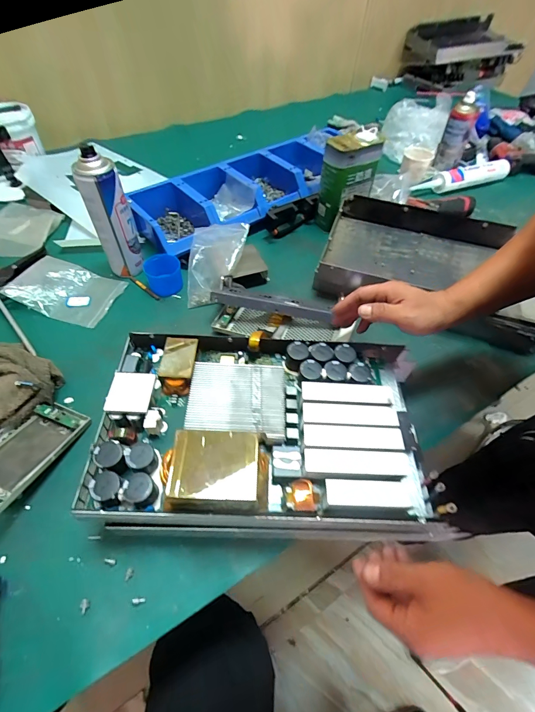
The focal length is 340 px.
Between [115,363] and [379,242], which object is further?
[379,242]

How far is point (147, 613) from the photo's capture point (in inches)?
13.85

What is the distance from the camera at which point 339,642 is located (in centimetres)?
93.5

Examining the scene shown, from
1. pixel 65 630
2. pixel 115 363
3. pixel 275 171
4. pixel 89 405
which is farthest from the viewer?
pixel 275 171

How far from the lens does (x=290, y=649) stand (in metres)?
0.924

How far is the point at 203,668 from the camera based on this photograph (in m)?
0.554

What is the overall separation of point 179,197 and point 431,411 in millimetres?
665

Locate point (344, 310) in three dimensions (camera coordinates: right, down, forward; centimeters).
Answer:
(10.6, -6.2, 46.5)

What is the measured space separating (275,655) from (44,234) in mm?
1199

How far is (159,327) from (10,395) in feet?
0.767

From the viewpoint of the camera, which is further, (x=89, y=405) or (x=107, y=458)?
(x=89, y=405)

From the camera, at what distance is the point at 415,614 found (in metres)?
0.285

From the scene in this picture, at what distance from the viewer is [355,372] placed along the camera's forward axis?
0.433 meters

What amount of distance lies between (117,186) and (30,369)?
317 millimetres

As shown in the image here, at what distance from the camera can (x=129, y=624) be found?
0.345 m

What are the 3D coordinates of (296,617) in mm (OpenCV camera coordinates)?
(82, 739, 960)

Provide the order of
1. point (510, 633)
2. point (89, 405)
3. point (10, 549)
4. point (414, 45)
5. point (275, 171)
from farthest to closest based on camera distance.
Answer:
point (414, 45) > point (275, 171) > point (89, 405) > point (10, 549) > point (510, 633)

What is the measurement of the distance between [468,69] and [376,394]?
5.756ft

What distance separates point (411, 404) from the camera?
520 mm

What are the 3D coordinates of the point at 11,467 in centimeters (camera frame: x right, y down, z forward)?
(-30.9, 13.5, 41.0)

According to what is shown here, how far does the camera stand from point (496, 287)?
0.403 meters

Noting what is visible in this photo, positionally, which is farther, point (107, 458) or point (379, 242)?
point (379, 242)

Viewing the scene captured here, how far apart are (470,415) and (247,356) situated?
34.9cm
